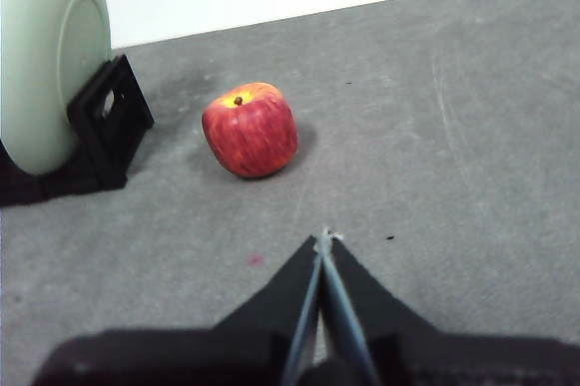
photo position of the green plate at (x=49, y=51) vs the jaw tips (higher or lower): higher
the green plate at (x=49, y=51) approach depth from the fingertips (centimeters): 21.4
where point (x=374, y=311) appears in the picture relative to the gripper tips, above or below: below
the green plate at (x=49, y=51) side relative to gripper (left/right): left
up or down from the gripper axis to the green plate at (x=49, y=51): up
